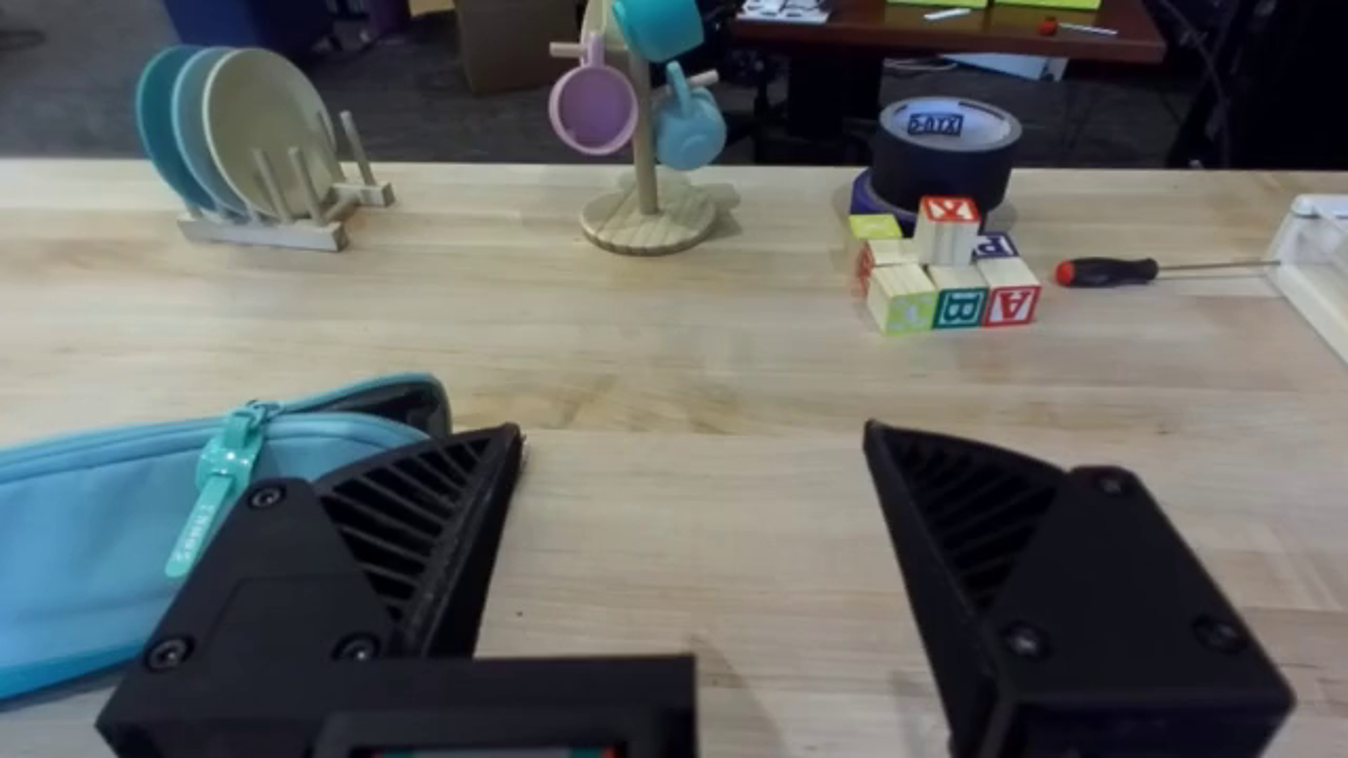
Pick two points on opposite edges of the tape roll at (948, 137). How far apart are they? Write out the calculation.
True span ~ 8.7 cm
Edges: (874, 148), (1011, 159)
Apparent span = sqrt((1011 - 874)**2 + (159 - 148)**2) = 137 px
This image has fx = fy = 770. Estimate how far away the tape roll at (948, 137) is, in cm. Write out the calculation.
Depth = focal length * true span / apparent span = 770 * 8.7 / 137 = 48.9 cm
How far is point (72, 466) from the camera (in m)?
0.27
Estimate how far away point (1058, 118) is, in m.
2.72
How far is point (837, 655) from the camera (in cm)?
30.6
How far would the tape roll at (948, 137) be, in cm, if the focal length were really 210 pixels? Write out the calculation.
Depth = focal length * true span / apparent span = 210 * 8.7 / 137 = 13.3 cm
